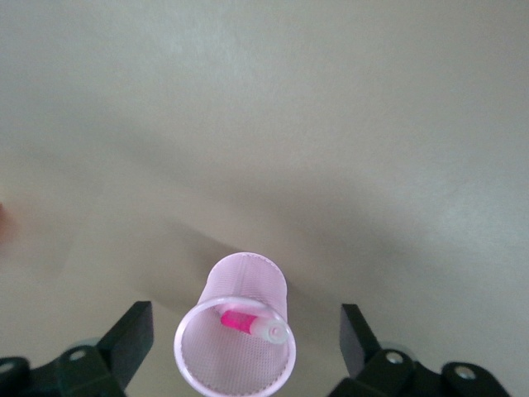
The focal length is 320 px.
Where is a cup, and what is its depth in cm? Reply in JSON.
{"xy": [248, 277], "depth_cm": 26.6}
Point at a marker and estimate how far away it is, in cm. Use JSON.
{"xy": [241, 319], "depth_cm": 29.5}
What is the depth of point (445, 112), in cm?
28.0
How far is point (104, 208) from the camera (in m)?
0.31
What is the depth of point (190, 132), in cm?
29.1
